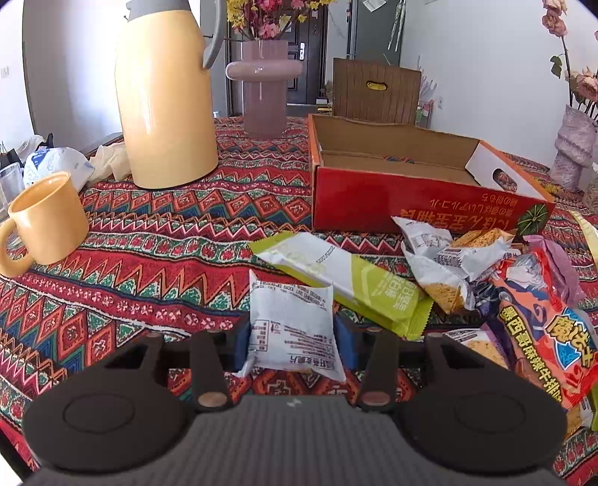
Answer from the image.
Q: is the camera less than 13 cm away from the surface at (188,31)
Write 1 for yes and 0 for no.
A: 0
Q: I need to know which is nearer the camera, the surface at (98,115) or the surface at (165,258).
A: The surface at (165,258) is closest.
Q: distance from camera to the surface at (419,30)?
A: I'd estimate 172.7 cm.
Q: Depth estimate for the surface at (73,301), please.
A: It's roughly 19.2 cm from the lens.
